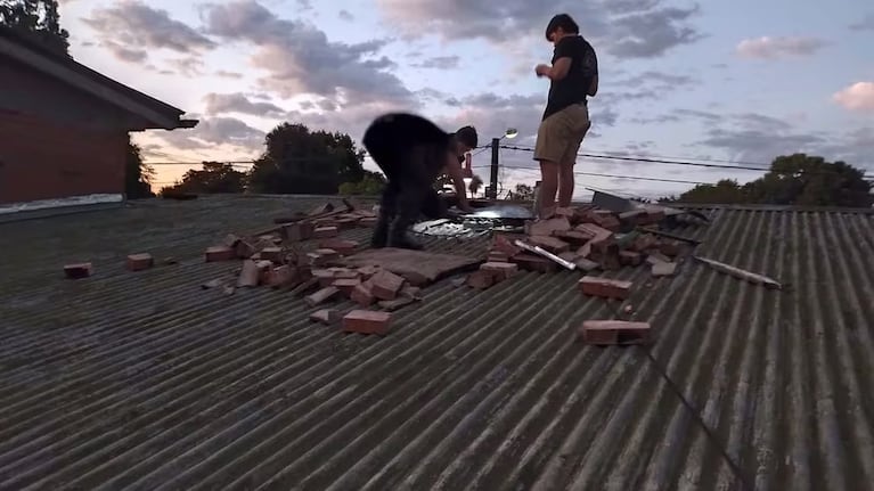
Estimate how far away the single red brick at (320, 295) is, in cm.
438.7
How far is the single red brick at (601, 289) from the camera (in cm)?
404.3
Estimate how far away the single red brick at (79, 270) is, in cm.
563.3
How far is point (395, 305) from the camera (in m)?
4.152
